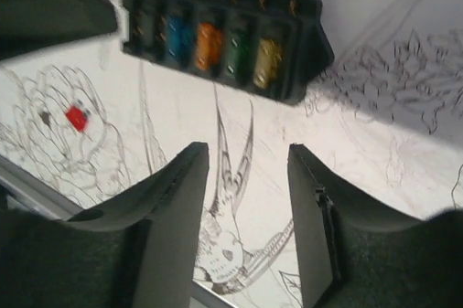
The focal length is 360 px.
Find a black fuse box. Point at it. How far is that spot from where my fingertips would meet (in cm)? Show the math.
Where the fingertips would meet: at (238, 151), depth ≈ 14.9 cm
Black fuse box: at (256, 41), depth ≈ 15.3 cm
Ahead = object depth − fingertip depth = 15.3 − 14.9 = 0.4 cm
Right of the fingertips ≈ 0.7 cm
Down from the fingertips ≈ -4.6 cm
Distance = √(ahead² + right² + down²) = √(0.4² + 0.7² + (-4.6)²) = 4.7 cm
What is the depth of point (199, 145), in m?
0.14
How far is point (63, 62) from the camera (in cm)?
26.3
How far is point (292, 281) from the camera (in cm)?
22.3
